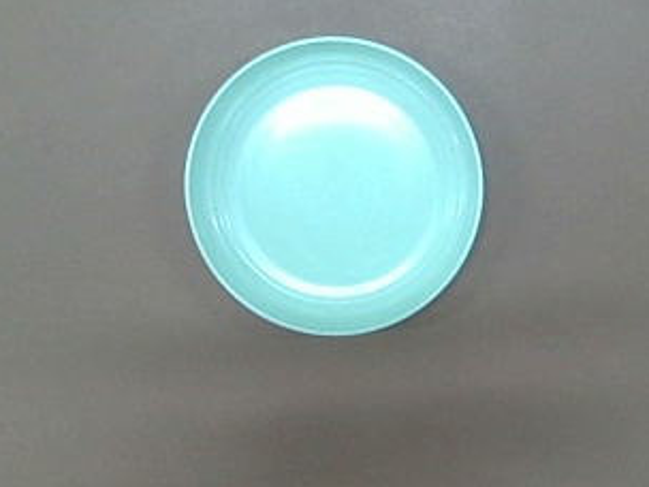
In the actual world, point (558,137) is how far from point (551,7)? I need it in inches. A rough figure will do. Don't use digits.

Three inches.

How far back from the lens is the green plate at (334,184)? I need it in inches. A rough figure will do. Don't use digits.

Twenty-two inches.

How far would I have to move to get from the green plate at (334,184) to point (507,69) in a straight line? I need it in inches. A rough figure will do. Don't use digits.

Six inches.

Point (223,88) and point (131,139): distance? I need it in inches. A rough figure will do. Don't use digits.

Three inches.

